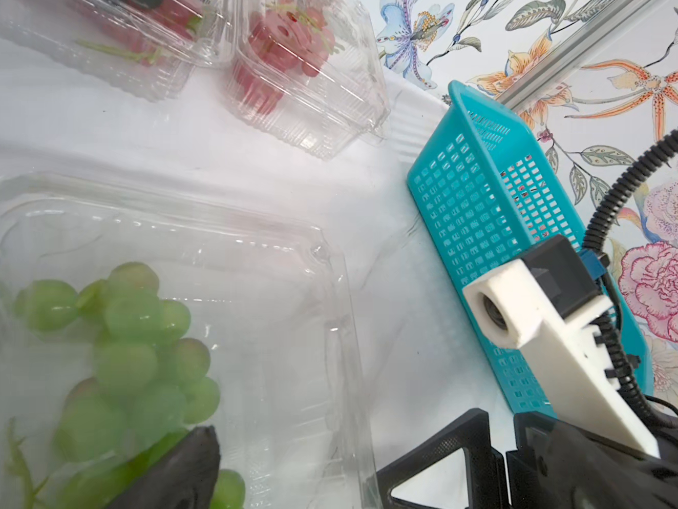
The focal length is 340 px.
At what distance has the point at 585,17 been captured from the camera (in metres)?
0.533

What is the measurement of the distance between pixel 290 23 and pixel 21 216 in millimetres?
182

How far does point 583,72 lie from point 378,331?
0.634 m

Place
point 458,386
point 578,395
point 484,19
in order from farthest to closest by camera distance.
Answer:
point 484,19
point 458,386
point 578,395

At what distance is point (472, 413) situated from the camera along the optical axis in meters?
0.185

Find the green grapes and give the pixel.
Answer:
(132,359)

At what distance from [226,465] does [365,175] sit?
0.259 m

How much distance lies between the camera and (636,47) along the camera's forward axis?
51.4 centimetres

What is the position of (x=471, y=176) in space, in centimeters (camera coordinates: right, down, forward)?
(12.6, -7.0, 31.2)

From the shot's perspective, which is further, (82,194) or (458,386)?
(458,386)

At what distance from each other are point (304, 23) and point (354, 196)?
133 millimetres

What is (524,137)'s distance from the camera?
1.564 feet

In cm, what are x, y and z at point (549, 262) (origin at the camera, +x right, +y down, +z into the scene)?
(8.4, 0.3, 12.8)

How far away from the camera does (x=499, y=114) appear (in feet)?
1.355

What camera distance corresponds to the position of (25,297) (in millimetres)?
159

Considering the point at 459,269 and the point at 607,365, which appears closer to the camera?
the point at 607,365

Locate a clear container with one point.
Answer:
(302, 283)

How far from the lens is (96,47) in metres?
0.203

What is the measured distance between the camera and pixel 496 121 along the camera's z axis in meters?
0.423
